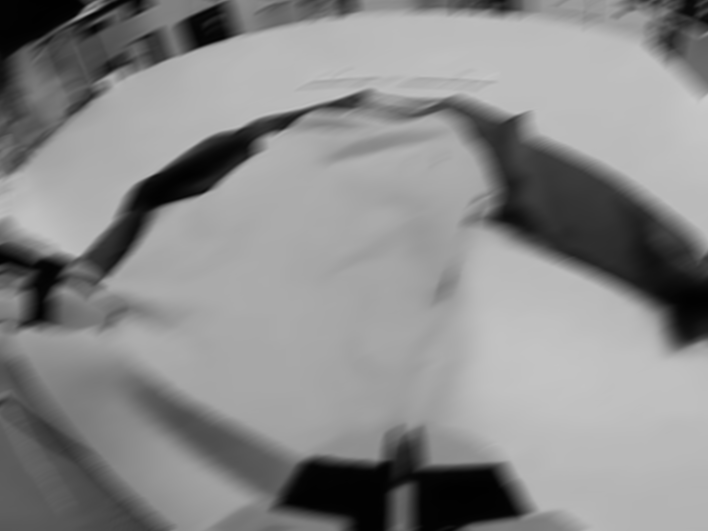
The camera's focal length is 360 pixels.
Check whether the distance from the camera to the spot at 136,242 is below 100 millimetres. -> no
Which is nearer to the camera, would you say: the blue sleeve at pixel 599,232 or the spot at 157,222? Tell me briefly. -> Going with the blue sleeve at pixel 599,232.
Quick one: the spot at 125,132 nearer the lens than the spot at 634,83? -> no
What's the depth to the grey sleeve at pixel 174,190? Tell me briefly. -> It's about 382 millimetres away.
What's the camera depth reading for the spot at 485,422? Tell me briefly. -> Depth: 169 millimetres.
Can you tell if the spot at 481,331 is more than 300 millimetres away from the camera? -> no
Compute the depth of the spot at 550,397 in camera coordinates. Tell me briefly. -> Approximately 168 millimetres.
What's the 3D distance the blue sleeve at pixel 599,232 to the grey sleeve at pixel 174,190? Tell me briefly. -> It's about 444 millimetres.
